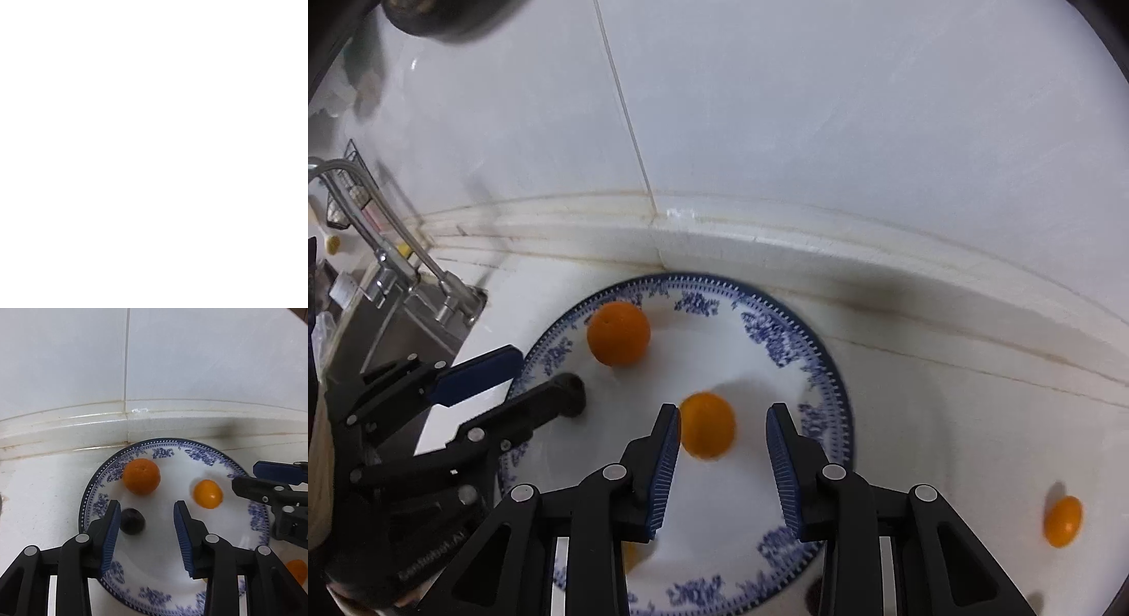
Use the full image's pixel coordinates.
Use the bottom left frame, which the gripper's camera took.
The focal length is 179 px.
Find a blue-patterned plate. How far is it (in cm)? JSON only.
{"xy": [149, 596], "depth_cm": 12.4}
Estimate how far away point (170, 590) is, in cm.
13.2
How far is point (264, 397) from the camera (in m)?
0.252
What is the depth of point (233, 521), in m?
0.184
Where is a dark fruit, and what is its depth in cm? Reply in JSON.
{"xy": [132, 520], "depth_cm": 16.1}
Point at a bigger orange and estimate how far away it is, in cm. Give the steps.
Position in the image: (141, 476)
Opposite edges: (134, 494), (148, 459)
Span in the image = sqrt((148 - 134)**2 + (494 - 459)**2) = 38 px
Actual span ~ 4.0 cm
Depth = focal length * actual span / span in the image = 179 * 4.0 / 38 = 18.8 cm
